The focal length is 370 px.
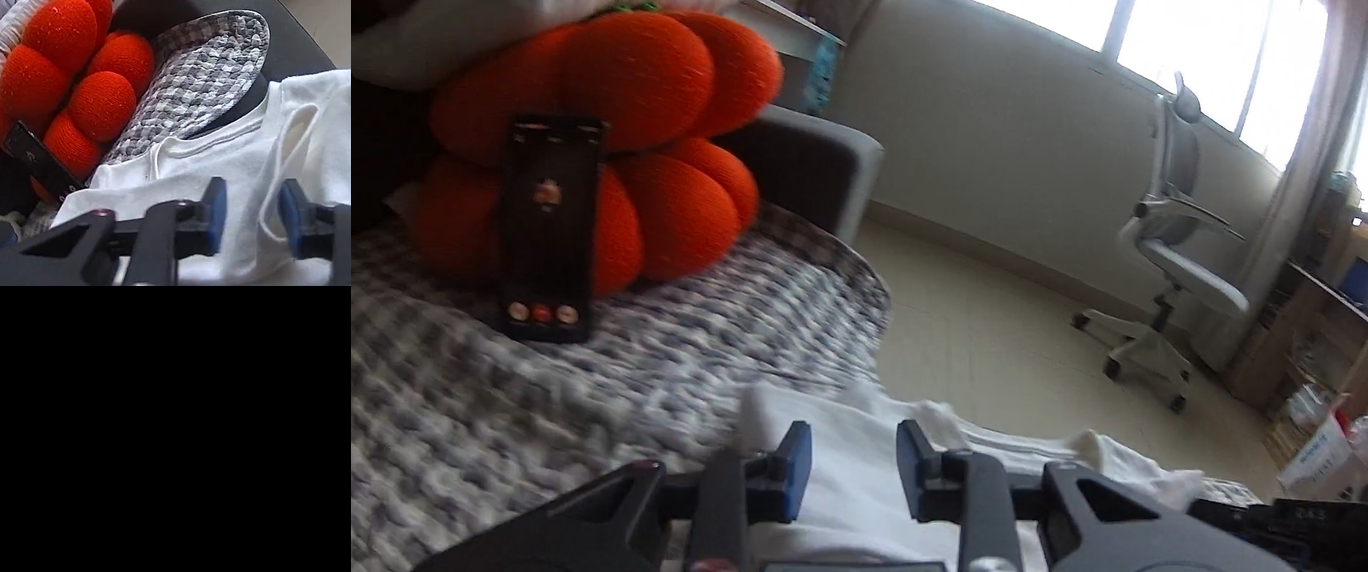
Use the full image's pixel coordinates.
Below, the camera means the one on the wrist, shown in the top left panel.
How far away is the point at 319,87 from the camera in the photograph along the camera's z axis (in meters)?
0.217

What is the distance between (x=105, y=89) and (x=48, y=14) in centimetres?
15.5

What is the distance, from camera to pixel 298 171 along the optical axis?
0.517 ft

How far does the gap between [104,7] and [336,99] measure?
0.569 meters

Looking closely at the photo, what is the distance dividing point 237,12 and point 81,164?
0.353 m

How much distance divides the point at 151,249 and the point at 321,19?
1.274 meters

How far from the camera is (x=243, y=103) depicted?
0.527 meters

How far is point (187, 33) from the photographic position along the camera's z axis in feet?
2.084

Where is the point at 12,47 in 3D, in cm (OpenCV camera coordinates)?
(-32.2, -16.9, 64.8)

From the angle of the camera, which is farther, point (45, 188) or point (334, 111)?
point (45, 188)

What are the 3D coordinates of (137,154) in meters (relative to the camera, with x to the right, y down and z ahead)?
(-0.053, 0.016, 0.515)

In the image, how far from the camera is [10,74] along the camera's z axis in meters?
0.551

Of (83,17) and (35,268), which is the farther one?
(83,17)

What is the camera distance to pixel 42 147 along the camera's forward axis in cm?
56.6

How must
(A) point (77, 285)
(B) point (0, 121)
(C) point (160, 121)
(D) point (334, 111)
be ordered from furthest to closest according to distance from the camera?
1. (B) point (0, 121)
2. (C) point (160, 121)
3. (D) point (334, 111)
4. (A) point (77, 285)

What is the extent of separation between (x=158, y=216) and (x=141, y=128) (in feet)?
1.487

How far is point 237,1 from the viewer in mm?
634

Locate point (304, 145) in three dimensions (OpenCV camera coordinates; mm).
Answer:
(59, 2, 163)

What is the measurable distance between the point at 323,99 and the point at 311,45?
58.5 centimetres

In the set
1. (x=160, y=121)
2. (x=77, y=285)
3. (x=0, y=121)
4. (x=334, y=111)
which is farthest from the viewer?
(x=0, y=121)

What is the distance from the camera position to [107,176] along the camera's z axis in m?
0.384

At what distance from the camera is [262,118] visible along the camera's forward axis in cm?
26.9

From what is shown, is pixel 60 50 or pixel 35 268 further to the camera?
pixel 60 50
